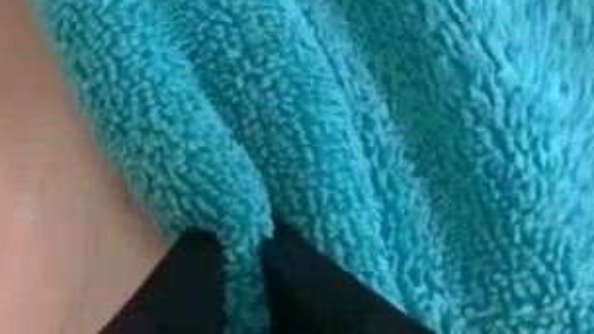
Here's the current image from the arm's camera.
Q1. The teal towel near (217, 186) or the surface at (577, 147), farther from camera?
A1. the surface at (577, 147)

Q2. Can you tell how far the surface at (378, 174) is from the camera in centimeters? Round it.
A2. 12 cm

Q3. Can you estimate how far the teal towel near (217, 186) is from the surface at (301, 67) in centimeters? Round it.
A3. 3 cm

Q4. What's the range from the camera to the surface at (317, 323) in centimeters? Round it.
A4. 7 cm

Q5. does the camera sit more than 30 cm from the surface at (442, 34)
A5. no

